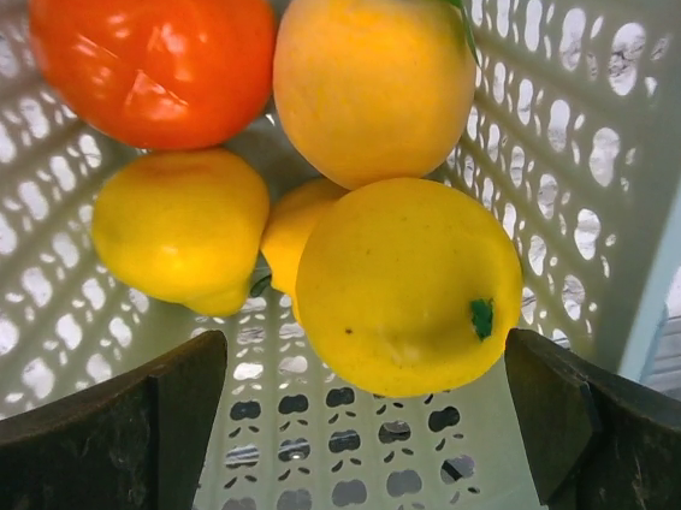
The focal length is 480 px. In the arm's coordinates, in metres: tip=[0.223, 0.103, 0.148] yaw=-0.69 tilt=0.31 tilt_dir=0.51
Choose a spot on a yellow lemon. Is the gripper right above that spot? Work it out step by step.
Yellow lemon: at (409, 284)
Where the gripper would land: (365, 338)
Gap right in the image ≈ 0.014 m
Gap up in the image ≈ 0.016 m
Image right, in the arm's axes = (cos(yaw), sin(yaw)) = (cos(-0.69), sin(-0.69)) = (0.771, -0.637)
Image up, in the arm's axes = (-sin(yaw), cos(yaw)) = (0.637, 0.771)
Move = gap right × image right + gap up × image up = 0.014 × (0.771, -0.637) + 0.016 × (0.637, 0.771) = (0.021, 0.003) m
Target = tip + move = (0.223, 0.103) + (0.021, 0.003) = (0.244, 0.106) m
Distance to move = √(0.021² + 0.003²) = 0.021 m
Lined up (within 0.02 m)? 0.021 ≥ 0.02, so no
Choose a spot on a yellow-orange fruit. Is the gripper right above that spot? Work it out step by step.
Yellow-orange fruit: at (373, 79)
Where the gripper would land: (365, 338)
Gap right in the image ≈ 0.009 m
Gap up in the image ≈ 0.067 m
Image right, in the arm's axes = (cos(yaw), sin(yaw)) = (cos(-0.69), sin(-0.69)) = (0.771, -0.637)
Image up, in the arm's axes = (-sin(yaw), cos(yaw)) = (0.637, 0.771)
Move = gap right × image right + gap up × image up = 0.009 × (0.771, -0.637) + 0.067 × (0.637, 0.771) = (0.050, 0.046) m
Target = tip + move = (0.223, 0.103) + (0.050, 0.046) = (0.273, 0.149) m
Distance to move = √(0.050² + 0.046²) = 0.068 m
Lined up (within 0.02 m)? 0.068 ≥ 0.02, so no
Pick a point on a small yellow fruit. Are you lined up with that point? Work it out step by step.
Small yellow fruit: at (181, 224)
Where the gripper would land: (365, 338)
Gap right in the image ≈ -0.065 m
Gap up in the image ≈ 0.015 m
Image right, in the arm's axes = (cos(yaw), sin(yaw)) = (cos(-0.69), sin(-0.69)) = (0.771, -0.637)
Image up, in the arm's axes = (-sin(yaw), cos(yaw)) = (0.637, 0.771)
Move = gap right × image right + gap up × image up = -0.065 × (0.771, -0.637) + 0.015 × (0.637, 0.771) = (-0.041, 0.053) m
Target = tip + move = (0.223, 0.103) + (-0.041, 0.053) = (0.182, 0.156) m
Distance to move = √((-0.041)² + 0.053²) = 0.067 m
Lined up (within 0.02 m)? 0.067 ≥ 0.02, so no
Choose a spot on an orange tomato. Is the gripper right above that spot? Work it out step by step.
Orange tomato: at (150, 61)
Where the gripper would land: (365, 338)
Gap right in the image ≈ -0.066 m
Gap up in the image ≈ 0.070 m
Image right, in the arm's axes = (cos(yaw), sin(yaw)) = (cos(-0.69), sin(-0.69)) = (0.771, -0.637)
Image up, in the arm's axes = (-sin(yaw), cos(yaw)) = (0.637, 0.771)
Move = gap right × image right + gap up × image up = -0.066 × (0.771, -0.637) + 0.070 × (0.637, 0.771) = (-0.006, 0.096) m
Target = tip + move = (0.223, 0.103) + (-0.006, 0.096) = (0.217, 0.199) m
Distance to move = √((-0.006)² + 0.096²) = 0.096 m
Lined up (within 0.02 m)? 0.096 ≥ 0.02, so no
